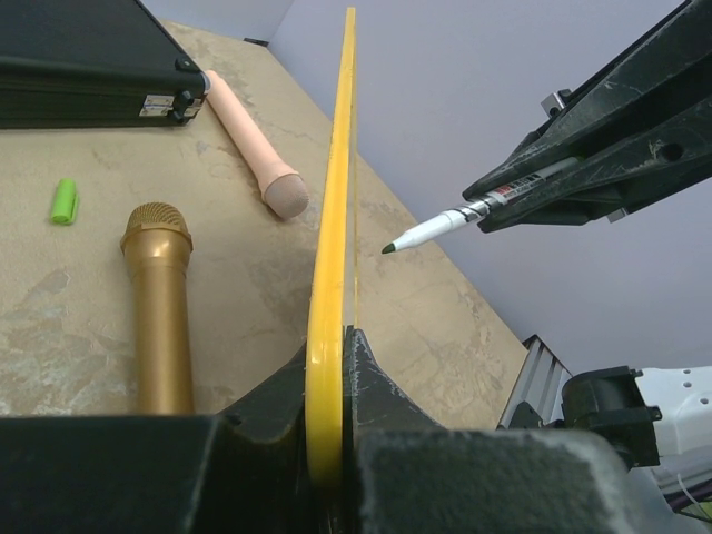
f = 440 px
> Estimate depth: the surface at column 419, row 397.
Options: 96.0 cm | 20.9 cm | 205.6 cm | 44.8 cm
44.8 cm
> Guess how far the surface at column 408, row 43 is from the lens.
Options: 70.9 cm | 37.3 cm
70.9 cm
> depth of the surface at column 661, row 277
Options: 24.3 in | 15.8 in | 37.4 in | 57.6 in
24.3 in
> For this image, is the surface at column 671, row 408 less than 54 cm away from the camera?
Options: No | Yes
Yes
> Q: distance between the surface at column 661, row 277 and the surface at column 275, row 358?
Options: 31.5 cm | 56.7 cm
56.7 cm
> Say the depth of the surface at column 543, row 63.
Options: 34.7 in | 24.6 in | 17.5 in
24.6 in
